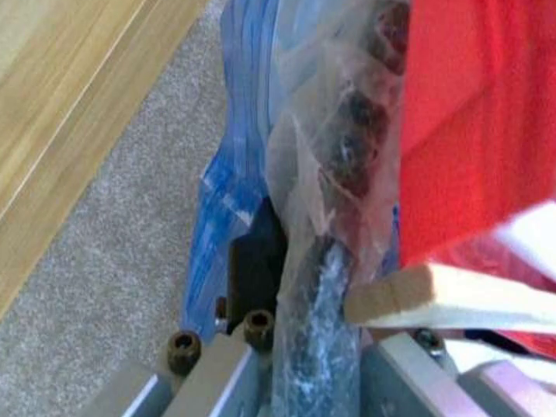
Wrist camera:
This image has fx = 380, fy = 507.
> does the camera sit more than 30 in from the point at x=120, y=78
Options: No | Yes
No
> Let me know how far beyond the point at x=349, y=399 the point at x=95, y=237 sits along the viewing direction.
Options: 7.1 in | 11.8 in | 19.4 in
11.8 in
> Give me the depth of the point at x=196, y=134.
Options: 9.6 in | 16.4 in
16.4 in
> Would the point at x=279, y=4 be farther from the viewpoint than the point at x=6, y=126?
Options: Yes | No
No
